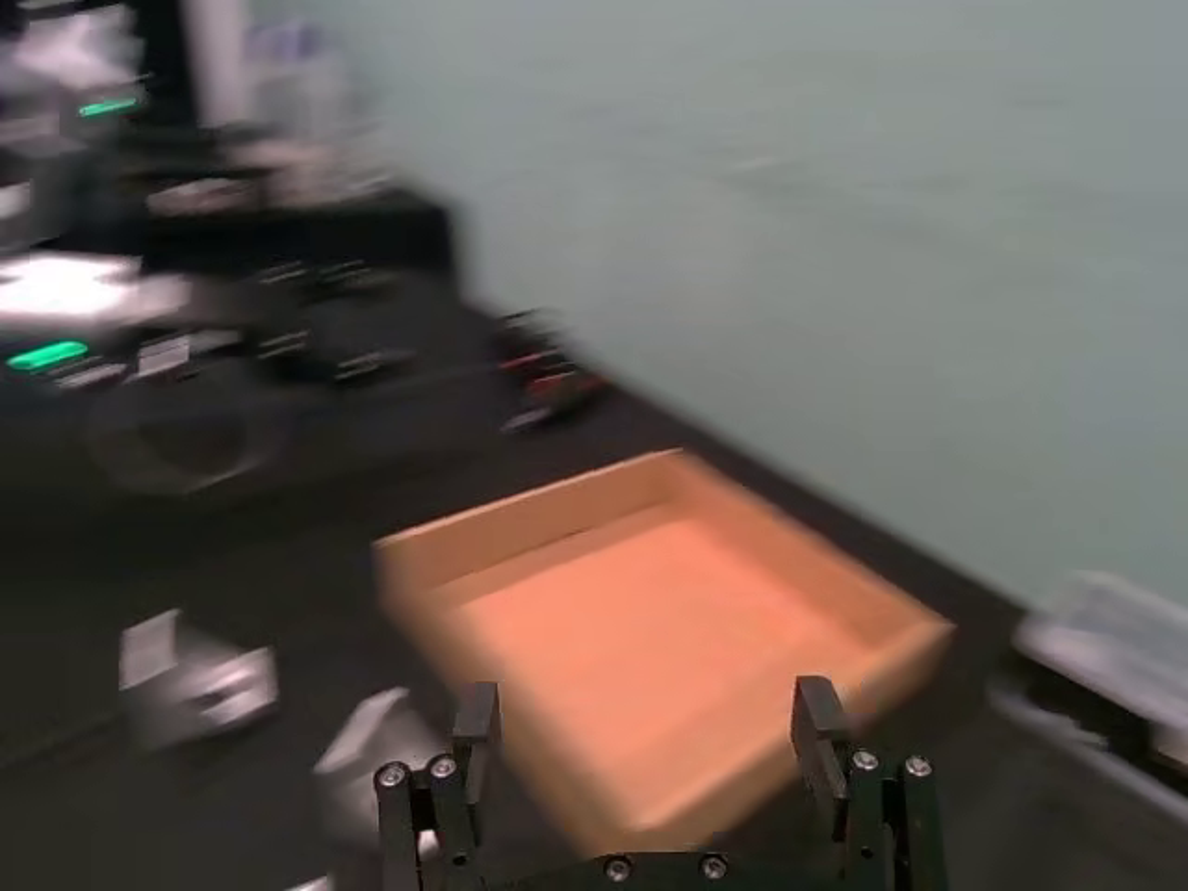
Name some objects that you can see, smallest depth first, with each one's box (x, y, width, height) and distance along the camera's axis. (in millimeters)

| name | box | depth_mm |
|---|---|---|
| clear plastic container | [1017, 574, 171, 167] | 345 |
| orange open box | [377, 451, 573, 405] | 390 |
| black red device | [494, 310, 113, 121] | 595 |

